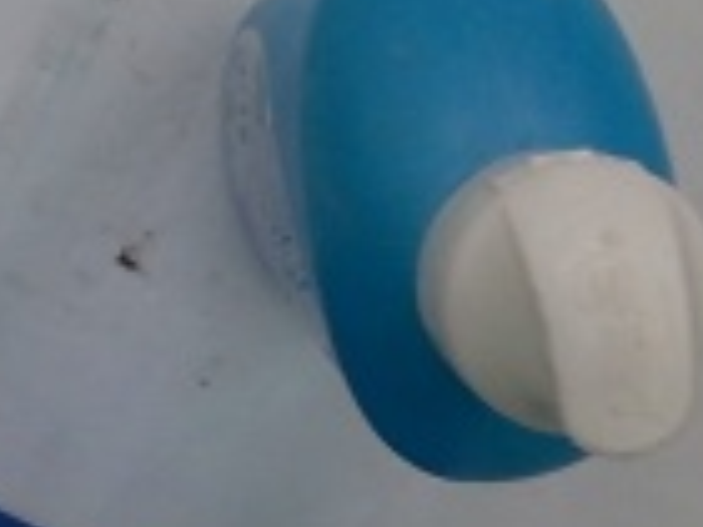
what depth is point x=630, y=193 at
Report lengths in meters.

0.129 m

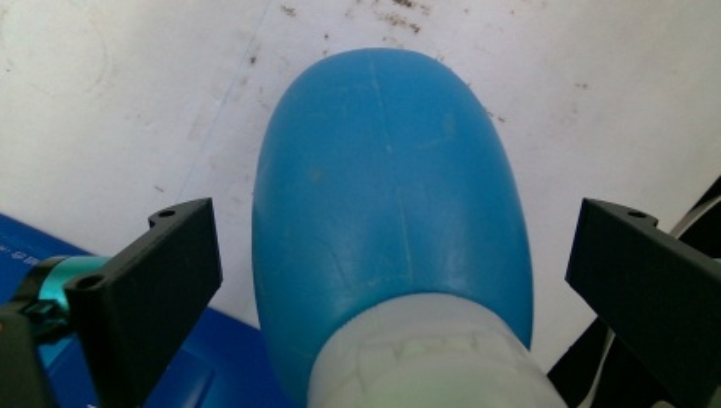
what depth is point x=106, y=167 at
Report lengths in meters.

0.211 m

